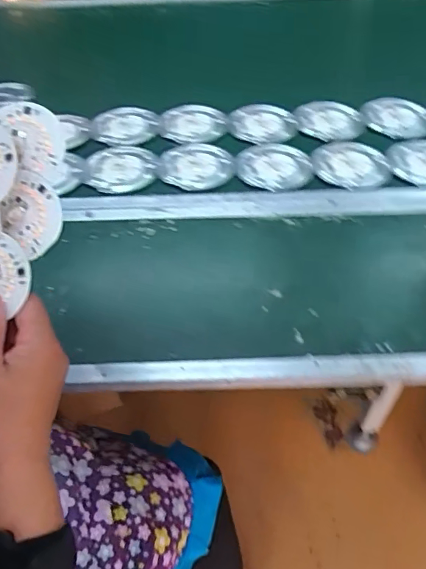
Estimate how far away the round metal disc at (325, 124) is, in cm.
76.2
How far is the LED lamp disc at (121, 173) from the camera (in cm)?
68.9
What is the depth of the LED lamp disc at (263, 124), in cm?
75.3
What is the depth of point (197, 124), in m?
0.754
